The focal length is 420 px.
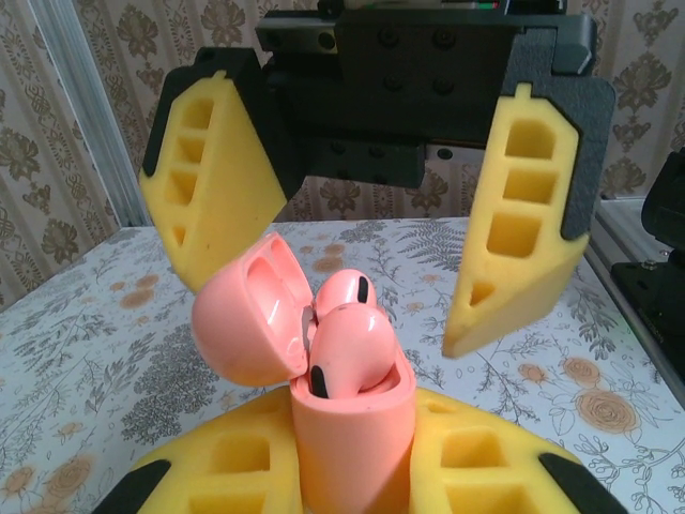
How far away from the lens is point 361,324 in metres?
0.070

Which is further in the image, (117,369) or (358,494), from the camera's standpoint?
(117,369)

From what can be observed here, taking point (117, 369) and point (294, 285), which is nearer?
point (294, 285)

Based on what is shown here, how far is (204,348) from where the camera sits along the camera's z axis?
0.064 m

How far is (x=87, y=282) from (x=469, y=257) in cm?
60.5

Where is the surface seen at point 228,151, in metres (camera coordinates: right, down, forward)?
(-0.036, -0.033, 0.128)

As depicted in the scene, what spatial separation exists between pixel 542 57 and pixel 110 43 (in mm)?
735

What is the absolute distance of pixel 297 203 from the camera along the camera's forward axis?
0.717 metres

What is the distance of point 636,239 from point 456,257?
0.709 feet

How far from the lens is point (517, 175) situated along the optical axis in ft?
0.317

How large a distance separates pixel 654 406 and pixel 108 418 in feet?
1.401

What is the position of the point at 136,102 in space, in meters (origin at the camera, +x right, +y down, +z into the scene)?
(-0.345, -0.256, 0.681)

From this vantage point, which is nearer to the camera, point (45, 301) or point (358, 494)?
point (358, 494)

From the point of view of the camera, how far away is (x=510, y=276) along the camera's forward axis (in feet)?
0.301

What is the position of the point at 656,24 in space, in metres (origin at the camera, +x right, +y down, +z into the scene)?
(0.377, -0.284, 0.503)

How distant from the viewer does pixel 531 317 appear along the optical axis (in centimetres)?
10.2

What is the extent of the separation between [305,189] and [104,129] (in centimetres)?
35.4

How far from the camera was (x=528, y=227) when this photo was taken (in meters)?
0.095

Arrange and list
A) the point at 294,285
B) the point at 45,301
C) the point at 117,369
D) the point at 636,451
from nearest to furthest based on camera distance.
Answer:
the point at 294,285
the point at 636,451
the point at 117,369
the point at 45,301

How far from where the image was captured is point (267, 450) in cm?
6.8

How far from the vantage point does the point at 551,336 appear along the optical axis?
374mm

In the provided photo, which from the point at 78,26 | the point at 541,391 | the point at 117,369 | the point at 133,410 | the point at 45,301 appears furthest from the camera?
the point at 78,26

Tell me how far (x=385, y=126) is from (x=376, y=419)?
0.376 feet
